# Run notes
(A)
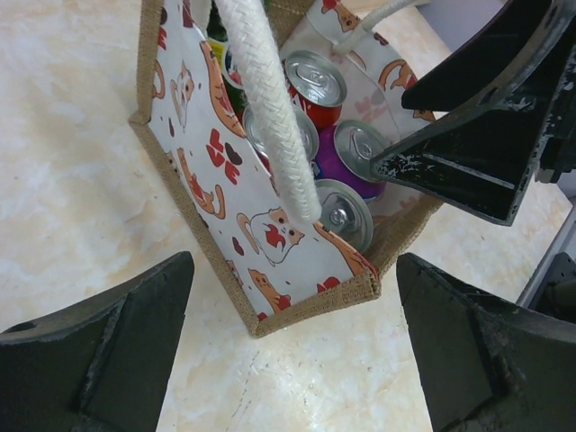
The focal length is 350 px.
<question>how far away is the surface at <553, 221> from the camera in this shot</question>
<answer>569 mm</answer>
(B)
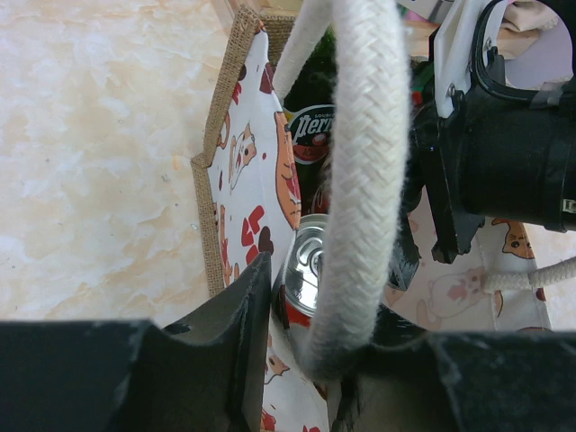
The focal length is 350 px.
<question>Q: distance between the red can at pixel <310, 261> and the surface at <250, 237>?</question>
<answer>35 mm</answer>
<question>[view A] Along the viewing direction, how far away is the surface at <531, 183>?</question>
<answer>590 mm</answer>
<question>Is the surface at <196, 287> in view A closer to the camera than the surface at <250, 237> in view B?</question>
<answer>no</answer>
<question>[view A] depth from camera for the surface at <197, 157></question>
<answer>234 mm</answer>
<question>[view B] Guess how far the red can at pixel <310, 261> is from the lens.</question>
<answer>190 mm</answer>
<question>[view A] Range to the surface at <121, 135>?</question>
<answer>302 mm</answer>
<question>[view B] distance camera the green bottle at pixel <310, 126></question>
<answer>200 mm</answer>
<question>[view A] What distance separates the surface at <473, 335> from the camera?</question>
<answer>86 mm</answer>
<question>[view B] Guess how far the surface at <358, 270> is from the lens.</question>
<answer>64 mm</answer>
